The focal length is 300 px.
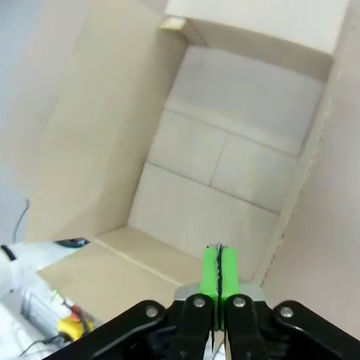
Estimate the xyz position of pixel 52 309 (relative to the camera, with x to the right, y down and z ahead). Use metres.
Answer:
(-0.405, 0.402, 0.837)

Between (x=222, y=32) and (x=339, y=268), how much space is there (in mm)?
393

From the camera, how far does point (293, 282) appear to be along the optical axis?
43.8 cm

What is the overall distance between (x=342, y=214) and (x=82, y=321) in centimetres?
69.4

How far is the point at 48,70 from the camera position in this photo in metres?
0.624

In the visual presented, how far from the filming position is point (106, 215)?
47.7 cm

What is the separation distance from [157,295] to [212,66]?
35.9 centimetres

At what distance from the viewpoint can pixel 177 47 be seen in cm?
46.4

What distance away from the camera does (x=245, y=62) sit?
0.455 metres

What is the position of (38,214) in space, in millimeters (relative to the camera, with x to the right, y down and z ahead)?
(-181, 42, 357)

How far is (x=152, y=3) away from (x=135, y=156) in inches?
11.86

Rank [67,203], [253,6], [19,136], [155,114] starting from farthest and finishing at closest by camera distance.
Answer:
[19,136], [155,114], [67,203], [253,6]

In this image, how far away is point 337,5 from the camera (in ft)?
0.936

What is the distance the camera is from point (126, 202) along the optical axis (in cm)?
51.8

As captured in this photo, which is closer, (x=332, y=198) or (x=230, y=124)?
(x=332, y=198)

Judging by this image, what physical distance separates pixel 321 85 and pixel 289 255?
0.874 ft

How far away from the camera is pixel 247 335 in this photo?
8.3 cm

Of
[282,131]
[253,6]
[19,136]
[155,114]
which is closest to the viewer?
[253,6]

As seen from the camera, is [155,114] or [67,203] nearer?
[67,203]

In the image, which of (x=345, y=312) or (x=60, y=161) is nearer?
(x=60, y=161)

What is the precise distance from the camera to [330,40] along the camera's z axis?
302 millimetres

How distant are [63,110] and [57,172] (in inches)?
3.11

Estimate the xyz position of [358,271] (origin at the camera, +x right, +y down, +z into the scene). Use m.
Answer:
(0.272, 0.142, 0.398)
